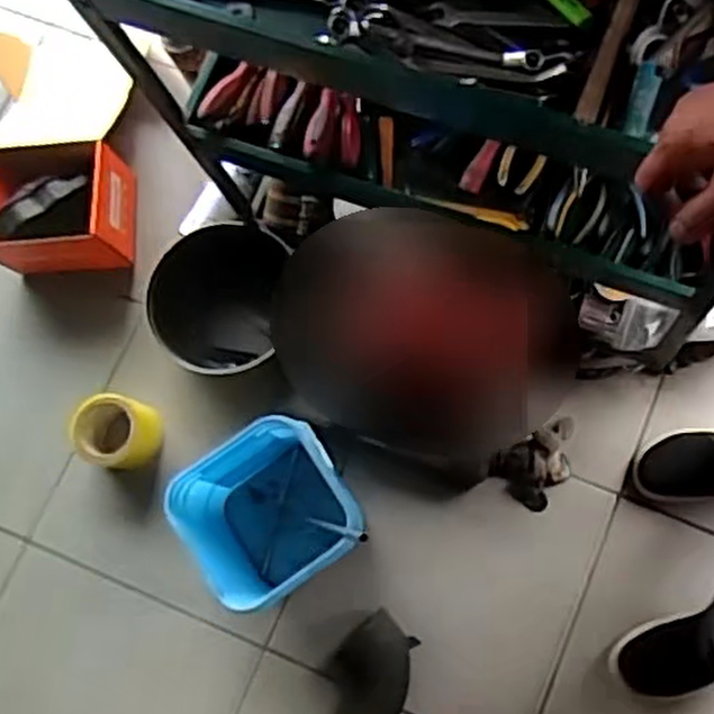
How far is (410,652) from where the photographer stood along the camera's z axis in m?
1.283

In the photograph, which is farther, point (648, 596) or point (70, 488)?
point (70, 488)

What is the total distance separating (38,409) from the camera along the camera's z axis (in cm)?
148.0

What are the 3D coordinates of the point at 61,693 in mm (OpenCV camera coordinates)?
(-407, 469, 1309)

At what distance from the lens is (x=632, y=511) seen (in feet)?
4.194

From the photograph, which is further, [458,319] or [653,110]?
[458,319]

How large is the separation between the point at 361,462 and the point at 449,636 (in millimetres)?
284

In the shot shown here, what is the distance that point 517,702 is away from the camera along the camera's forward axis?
1263 millimetres

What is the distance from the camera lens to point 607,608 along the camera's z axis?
1.267 meters

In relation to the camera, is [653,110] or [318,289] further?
[318,289]

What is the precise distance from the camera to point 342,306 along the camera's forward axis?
1227 millimetres

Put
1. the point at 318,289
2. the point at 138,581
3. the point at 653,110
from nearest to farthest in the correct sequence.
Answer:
1. the point at 653,110
2. the point at 318,289
3. the point at 138,581

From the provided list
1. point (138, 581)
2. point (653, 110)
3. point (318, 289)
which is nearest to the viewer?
point (653, 110)

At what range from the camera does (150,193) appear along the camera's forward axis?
1470mm

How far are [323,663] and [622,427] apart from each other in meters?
0.553

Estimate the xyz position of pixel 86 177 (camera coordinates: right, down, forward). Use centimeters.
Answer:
(-40.9, -27.8, 139.1)

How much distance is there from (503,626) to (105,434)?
65.1 cm

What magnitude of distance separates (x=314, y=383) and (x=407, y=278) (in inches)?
7.88

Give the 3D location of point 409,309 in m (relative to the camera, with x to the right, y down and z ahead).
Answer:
(0.078, -0.068, 1.246)

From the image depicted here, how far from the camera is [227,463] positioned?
1.239 m

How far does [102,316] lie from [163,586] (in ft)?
1.453

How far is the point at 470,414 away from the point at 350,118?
497 millimetres

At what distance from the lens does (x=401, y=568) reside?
1.303 m
